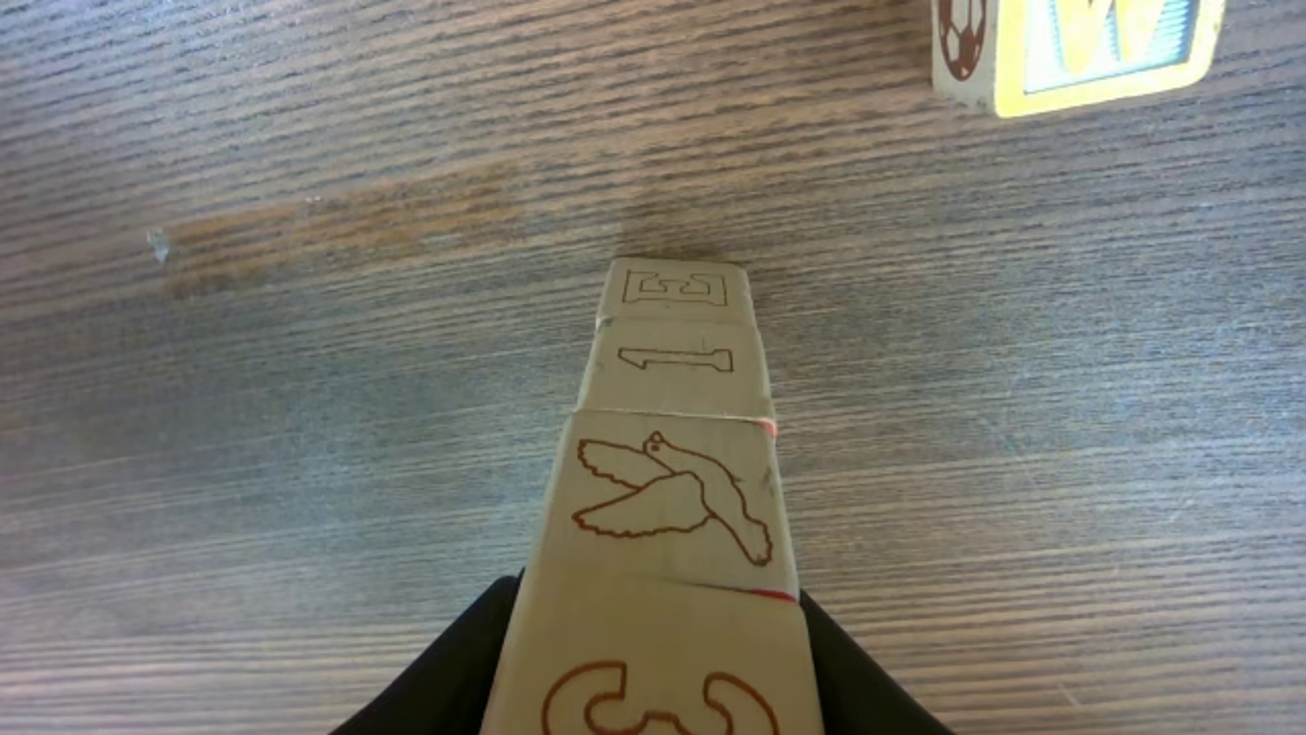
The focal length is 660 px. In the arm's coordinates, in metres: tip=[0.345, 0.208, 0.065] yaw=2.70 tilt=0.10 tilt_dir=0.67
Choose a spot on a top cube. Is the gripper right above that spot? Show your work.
Top cube: at (654, 684)
Spot straight below the gripper: (662, 355)
Error right in the image ≈ 0.003 m
Error up in the image ≈ 0.021 m (measured parallel to the ground, though from here the point appears below the landing spot)
Image right, in the arm's axes = (cos(yaw), sin(yaw)) = (cos(2.70), sin(2.70)) = (-0.904, 0.427)
Image up, in the arm's axes = (-sin(yaw), cos(yaw)) = (-0.427, -0.904)
Move = error right × image right + error up × image up = 0.003 × (-0.904, 0.427) + 0.021 × (-0.427, -0.904) = (-0.012, -0.018) m
Goal = tip + move = (0.345, 0.208) + (-0.012, -0.018) = (0.333, 0.190) m
Distance to move = √((-0.012)² + (-0.018)²) = 0.022 m
Lined up (within 0.02 m)? 0.022 ≥ 0.02, so no
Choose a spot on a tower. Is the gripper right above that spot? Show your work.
Tower: at (674, 491)
Spot straight below the gripper: (662, 355)
Error right in the image ≈ 0.004 m
Error up in the image ≈ 0.023 m (measured parallel to the ground, though from here the point appears below the landing spot)
Image right, in the arm's axes = (cos(yaw), sin(yaw)) = (cos(2.70), sin(2.70)) = (-0.904, 0.427)
Image up, in the arm's axes = (-sin(yaw), cos(yaw)) = (-0.427, -0.904)
Move = error right × image right + error up × image up = 0.004 × (-0.904, 0.427) + 0.023 × (-0.427, -0.904) = (-0.013, -0.019) m
Goal = tip + move = (0.345, 0.208) + (-0.013, -0.019) = (0.332, 0.189) m
Distance to move = √((-0.013)² + (-0.019)²) = 0.023 m
Lined up (within 0.02 m)? 0.023 ≥ 0.02, so no
